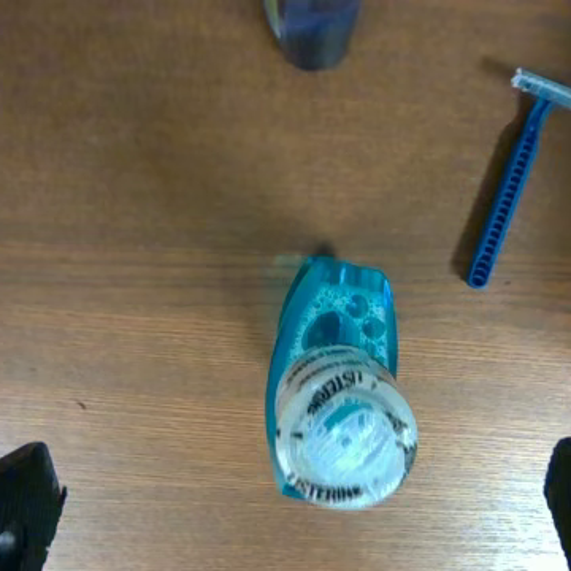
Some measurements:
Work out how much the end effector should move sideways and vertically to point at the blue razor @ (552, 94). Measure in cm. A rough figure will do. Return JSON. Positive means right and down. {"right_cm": 13, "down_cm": -5}
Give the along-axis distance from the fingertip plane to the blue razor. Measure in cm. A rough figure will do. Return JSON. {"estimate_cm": 21}
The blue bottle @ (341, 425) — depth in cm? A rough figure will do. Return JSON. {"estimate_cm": 11}
